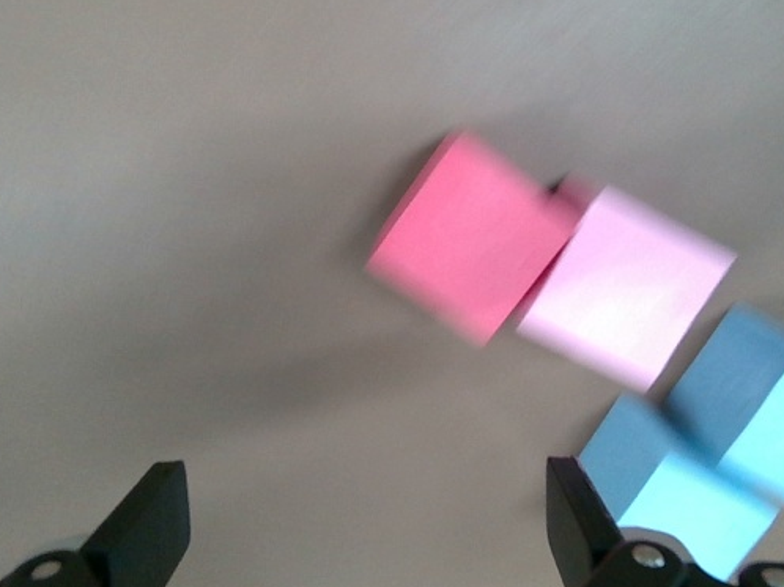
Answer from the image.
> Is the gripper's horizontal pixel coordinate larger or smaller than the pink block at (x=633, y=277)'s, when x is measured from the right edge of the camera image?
larger
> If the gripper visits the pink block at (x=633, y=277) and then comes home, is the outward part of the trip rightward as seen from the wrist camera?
yes
